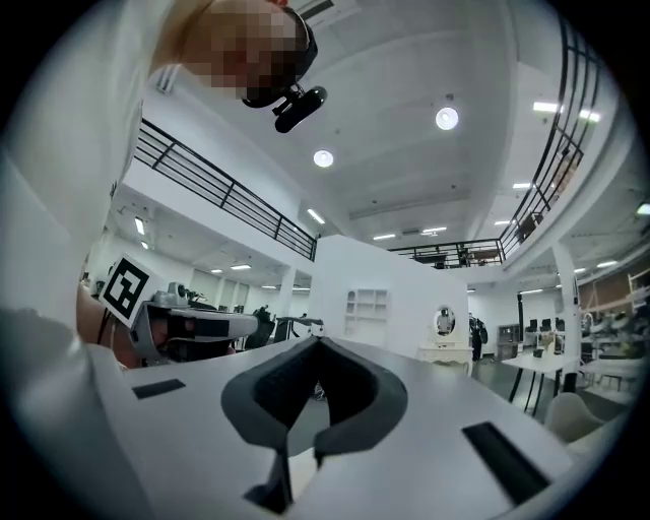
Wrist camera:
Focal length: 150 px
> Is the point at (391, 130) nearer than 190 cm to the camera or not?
No.
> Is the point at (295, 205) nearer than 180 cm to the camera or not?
No.
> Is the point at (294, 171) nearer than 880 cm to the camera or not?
Yes.
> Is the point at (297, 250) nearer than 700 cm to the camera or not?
Yes.
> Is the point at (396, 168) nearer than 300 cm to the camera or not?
No.
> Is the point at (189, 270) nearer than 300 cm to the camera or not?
No.
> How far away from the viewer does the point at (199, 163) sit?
214 cm.
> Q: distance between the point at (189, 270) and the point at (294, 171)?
612 cm.
